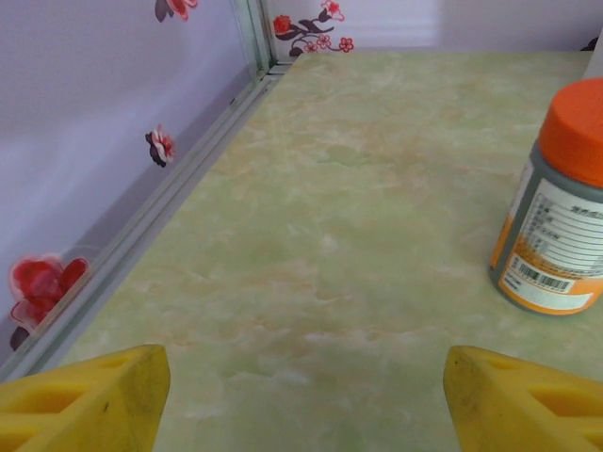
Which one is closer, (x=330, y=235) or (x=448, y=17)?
(x=330, y=235)

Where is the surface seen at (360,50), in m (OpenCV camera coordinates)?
(0.078, -0.234, 0.491)

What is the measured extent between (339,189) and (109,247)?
0.694 ft

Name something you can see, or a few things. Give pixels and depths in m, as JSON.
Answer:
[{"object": "orange-capped pill bottle", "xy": [562, 236], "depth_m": 0.156}]

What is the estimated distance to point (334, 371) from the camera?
19.2cm

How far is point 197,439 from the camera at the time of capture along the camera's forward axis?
179mm

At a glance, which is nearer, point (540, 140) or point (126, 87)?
point (540, 140)

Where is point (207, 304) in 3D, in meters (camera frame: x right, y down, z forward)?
(-0.059, 0.050, 0.233)

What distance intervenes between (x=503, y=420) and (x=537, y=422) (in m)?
0.011

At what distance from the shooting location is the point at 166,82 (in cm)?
39.3

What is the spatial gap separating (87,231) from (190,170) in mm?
107

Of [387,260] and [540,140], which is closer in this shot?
[540,140]

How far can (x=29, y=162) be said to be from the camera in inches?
10.91

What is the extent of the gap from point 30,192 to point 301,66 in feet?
1.072

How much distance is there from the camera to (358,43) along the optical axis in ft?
1.598

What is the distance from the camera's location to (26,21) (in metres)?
0.261

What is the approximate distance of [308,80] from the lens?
43.3cm

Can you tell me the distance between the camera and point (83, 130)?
0.313m
